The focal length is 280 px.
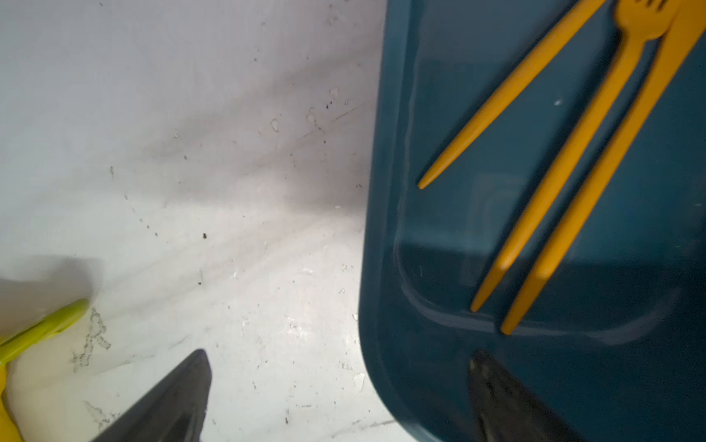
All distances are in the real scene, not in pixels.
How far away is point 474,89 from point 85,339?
0.852 ft

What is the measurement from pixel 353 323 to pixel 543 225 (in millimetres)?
108

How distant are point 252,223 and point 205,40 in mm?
88

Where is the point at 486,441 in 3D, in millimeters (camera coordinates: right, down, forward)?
(40, 62, 89)

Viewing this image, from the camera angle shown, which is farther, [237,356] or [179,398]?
[237,356]

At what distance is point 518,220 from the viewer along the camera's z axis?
0.455 feet

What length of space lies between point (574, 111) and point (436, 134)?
2.41 inches

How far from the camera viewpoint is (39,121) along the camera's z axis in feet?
0.46

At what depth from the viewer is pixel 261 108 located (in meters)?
0.14

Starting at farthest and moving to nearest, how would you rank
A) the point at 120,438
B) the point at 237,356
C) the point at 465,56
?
the point at 237,356 > the point at 465,56 > the point at 120,438

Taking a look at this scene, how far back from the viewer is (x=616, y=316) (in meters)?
0.15

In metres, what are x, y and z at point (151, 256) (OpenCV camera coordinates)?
(-0.116, 0.019, 0.155)

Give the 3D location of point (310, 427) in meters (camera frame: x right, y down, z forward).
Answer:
(-0.026, 0.118, 0.175)

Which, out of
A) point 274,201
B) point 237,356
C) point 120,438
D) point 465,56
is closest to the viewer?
point 120,438

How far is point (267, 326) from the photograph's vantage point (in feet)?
0.53

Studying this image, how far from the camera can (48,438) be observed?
0.19 metres

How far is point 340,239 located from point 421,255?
43 millimetres

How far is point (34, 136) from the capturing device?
0.14 meters

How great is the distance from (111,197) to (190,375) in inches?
4.83

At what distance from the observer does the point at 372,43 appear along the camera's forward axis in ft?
0.42

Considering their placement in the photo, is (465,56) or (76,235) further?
(76,235)

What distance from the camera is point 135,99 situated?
13.7cm
